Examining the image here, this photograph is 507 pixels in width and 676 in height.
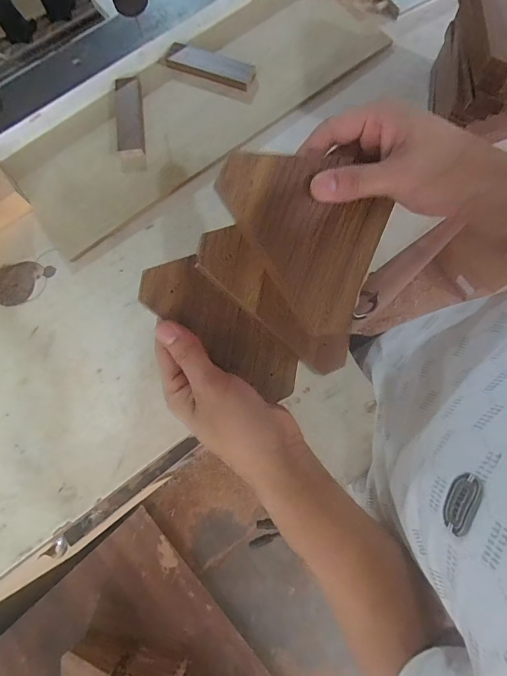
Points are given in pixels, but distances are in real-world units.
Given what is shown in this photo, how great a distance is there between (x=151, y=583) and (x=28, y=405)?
0.988 meters

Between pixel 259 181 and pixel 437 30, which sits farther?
pixel 437 30

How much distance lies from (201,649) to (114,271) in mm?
1169

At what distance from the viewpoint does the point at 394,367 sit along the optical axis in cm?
37.3

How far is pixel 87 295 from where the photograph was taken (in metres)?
0.436

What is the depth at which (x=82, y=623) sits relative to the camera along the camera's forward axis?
3.588 ft

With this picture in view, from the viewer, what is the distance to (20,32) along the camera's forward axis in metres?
0.801

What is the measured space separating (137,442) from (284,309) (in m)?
0.230

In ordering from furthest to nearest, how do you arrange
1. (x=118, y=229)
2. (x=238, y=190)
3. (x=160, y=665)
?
(x=160, y=665) → (x=118, y=229) → (x=238, y=190)

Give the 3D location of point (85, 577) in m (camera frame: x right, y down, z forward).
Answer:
(-0.509, 0.725, 1.127)

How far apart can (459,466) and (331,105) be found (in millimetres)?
455

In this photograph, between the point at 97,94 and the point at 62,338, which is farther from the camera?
the point at 97,94

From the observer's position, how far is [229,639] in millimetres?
1111

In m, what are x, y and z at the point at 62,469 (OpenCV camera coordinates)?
(-0.201, 0.139, 0.393)

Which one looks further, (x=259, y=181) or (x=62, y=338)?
(x=62, y=338)

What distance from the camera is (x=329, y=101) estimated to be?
476 millimetres

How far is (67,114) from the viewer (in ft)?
1.563

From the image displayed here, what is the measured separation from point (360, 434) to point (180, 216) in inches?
12.81

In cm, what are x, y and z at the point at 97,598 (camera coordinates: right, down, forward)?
(-46.5, 77.9, 111.3)

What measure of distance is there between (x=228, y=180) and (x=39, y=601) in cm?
139.0

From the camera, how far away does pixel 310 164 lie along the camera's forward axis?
0.267 meters

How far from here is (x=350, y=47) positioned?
488 millimetres

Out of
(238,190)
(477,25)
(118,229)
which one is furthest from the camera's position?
(118,229)
